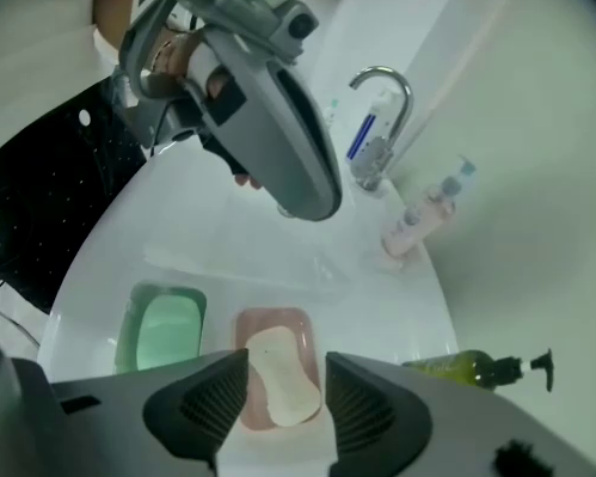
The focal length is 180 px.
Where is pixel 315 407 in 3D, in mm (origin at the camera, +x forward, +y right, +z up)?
(131, 20, -163)

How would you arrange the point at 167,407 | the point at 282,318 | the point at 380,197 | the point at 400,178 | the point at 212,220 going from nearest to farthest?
1. the point at 167,407
2. the point at 282,318
3. the point at 212,220
4. the point at 380,197
5. the point at 400,178

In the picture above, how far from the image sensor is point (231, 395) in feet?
0.215

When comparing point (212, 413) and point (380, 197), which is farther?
point (380, 197)

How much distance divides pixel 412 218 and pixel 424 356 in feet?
0.701

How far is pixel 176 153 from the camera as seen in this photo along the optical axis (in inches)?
11.84

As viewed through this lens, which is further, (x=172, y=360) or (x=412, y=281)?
(x=412, y=281)

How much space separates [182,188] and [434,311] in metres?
0.463

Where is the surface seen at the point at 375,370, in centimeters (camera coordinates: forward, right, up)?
(6.9, 3.8, -6.1)

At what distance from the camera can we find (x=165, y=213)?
234 mm

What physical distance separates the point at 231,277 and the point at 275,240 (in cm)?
9.8

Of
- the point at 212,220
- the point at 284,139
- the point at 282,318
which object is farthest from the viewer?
the point at 212,220

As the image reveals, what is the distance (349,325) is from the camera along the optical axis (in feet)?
0.729

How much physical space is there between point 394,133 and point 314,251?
0.311m

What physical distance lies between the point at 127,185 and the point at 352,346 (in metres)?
0.396

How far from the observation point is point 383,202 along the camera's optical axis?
1.343 feet

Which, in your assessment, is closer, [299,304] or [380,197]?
[299,304]

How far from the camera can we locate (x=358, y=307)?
244 millimetres

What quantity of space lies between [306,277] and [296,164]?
196mm

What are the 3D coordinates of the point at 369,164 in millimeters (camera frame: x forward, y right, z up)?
(347, 145, 152)

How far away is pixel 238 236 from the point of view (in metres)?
0.267

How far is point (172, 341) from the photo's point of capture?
0.126 m

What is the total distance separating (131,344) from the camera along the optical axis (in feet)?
0.354
